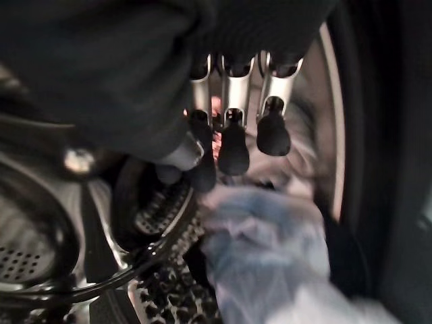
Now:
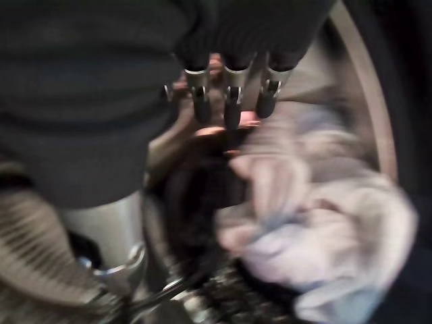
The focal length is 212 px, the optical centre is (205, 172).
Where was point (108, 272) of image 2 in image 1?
moved
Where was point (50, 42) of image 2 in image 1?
on the gripper
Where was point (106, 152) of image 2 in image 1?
on the gripper
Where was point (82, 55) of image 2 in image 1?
on the gripper
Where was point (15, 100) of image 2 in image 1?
on the gripper
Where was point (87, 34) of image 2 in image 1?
on the gripper
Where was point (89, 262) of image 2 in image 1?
moved
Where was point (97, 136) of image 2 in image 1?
on the gripper
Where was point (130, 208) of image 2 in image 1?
moved
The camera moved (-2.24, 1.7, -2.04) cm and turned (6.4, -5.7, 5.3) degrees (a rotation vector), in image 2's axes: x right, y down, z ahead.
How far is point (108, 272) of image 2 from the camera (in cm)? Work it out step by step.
Match in image 1: it moved, so can't triangulate
Depth by eye ≈ 7.5 cm
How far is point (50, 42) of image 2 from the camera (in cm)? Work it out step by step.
Match in image 1: it moves with the camera, so can't triangulate
Depth by eye ≈ 3.9 cm
